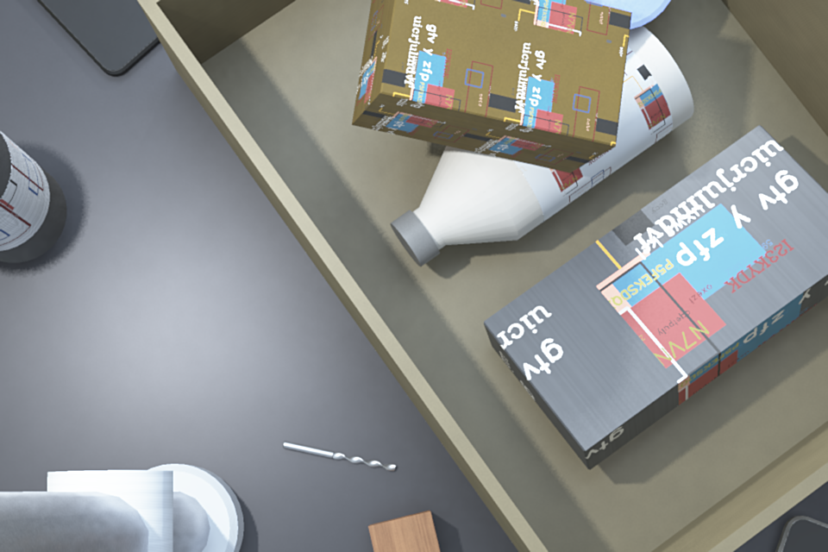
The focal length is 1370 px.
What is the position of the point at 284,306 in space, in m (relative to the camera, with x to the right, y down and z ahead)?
(-0.076, 0.018, 0.805)

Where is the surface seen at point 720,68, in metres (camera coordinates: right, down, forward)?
(0.184, -0.125, 0.825)

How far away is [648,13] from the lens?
2.499 ft

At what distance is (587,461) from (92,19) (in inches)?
15.40

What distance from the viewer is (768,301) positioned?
0.740 metres

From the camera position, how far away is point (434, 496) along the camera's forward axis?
2.587 feet

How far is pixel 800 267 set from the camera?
0.745 meters

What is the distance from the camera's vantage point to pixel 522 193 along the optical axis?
749mm

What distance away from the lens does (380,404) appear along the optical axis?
31.36 inches

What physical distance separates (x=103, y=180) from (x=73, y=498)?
349mm

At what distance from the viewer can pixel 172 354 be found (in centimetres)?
80.0

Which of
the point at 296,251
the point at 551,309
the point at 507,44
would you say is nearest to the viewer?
the point at 507,44

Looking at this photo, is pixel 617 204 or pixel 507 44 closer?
pixel 507 44

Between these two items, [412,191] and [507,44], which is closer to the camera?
[507,44]

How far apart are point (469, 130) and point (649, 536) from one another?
26.0cm

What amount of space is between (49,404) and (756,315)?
403 millimetres

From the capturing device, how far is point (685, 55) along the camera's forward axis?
0.826 meters

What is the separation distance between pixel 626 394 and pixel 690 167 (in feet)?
0.524

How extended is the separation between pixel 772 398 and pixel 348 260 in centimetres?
25.9

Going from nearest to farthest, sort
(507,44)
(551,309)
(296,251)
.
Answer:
(507,44) < (551,309) < (296,251)

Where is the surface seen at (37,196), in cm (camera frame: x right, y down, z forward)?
(-20.5, -4.3, 74.9)

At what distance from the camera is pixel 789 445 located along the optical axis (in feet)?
2.595
